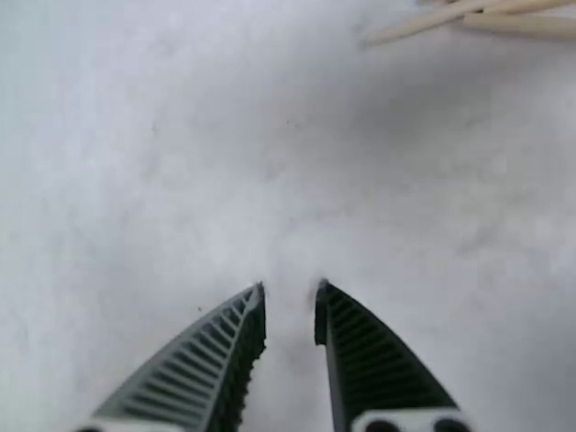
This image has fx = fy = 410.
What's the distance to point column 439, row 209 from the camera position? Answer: approx. 0.136 meters
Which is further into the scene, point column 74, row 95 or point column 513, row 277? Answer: point column 74, row 95
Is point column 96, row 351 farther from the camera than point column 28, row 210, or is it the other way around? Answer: point column 28, row 210
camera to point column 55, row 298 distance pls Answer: approx. 0.176 meters
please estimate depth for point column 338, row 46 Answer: approx. 0.159 meters
